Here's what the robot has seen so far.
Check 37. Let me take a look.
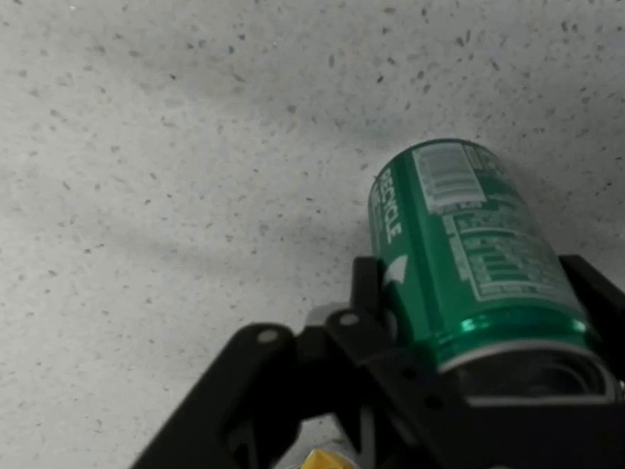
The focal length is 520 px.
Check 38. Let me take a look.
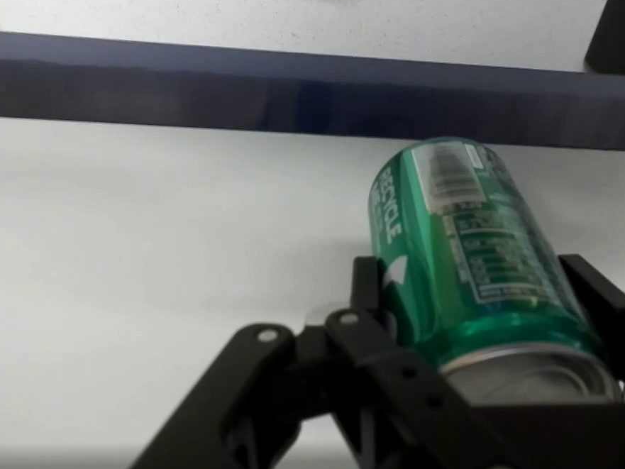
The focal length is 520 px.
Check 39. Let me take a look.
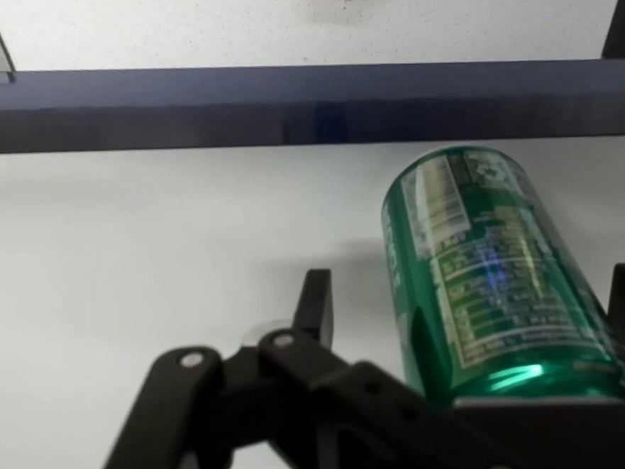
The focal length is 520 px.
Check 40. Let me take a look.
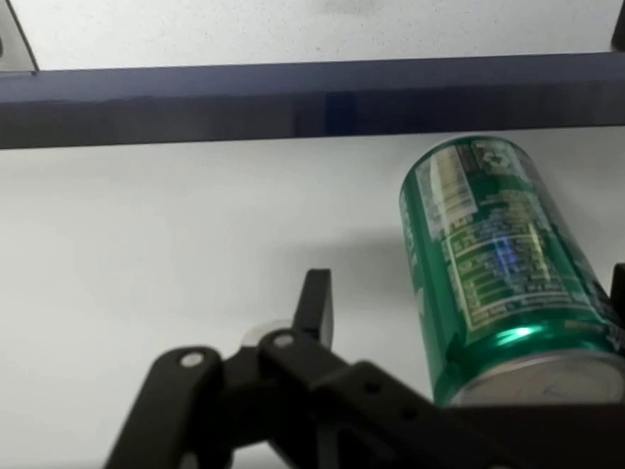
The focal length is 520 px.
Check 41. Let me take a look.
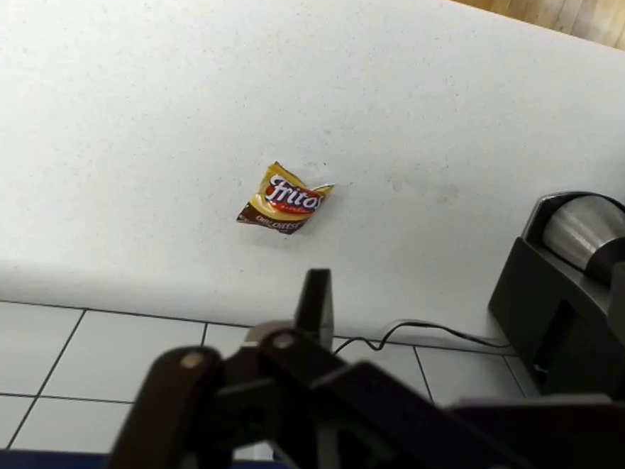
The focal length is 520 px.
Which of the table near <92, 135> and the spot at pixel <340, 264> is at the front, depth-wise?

The closer one is the table near <92, 135>.

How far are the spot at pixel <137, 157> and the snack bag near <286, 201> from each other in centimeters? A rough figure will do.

Best guess: 23 centimeters.

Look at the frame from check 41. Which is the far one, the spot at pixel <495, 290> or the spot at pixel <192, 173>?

My answer is the spot at pixel <495, 290>.

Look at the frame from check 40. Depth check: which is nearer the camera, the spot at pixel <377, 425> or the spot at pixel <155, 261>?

The spot at pixel <377, 425> is nearer.

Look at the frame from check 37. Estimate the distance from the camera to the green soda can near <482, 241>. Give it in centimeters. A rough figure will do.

Roughly 13 centimeters from the viewpoint.

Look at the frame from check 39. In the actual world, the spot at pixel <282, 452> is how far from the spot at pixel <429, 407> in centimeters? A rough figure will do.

About 4 centimeters apart.

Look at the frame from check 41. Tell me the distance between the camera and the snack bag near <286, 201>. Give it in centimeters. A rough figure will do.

It's about 83 centimeters away.

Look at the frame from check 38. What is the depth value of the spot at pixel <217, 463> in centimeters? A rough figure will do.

8 centimeters from the camera.

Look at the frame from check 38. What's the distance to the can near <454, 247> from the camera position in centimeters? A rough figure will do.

I'd say 13 centimeters.

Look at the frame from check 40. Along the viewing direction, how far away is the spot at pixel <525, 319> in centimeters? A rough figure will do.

The camera is 12 centimeters from the spot at pixel <525, 319>.

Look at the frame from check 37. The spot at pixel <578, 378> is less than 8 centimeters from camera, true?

no

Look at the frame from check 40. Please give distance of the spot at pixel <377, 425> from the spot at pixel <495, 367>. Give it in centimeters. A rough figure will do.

I get 5 centimeters.

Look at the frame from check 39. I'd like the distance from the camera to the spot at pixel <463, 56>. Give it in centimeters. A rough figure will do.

It's 80 centimeters away.

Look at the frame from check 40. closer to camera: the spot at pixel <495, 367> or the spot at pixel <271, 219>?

The nearer one is the spot at pixel <495, 367>.

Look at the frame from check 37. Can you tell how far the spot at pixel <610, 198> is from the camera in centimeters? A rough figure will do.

Maybe 19 centimeters.

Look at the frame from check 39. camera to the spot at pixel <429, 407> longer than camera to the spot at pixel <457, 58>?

no

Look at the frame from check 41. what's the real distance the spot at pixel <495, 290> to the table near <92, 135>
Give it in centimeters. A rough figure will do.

Around 74 centimeters, point to point.

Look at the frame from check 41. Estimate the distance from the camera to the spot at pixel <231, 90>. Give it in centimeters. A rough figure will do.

Maybe 78 centimeters.

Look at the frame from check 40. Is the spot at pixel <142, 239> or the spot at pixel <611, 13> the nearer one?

The spot at pixel <142, 239> is closer.

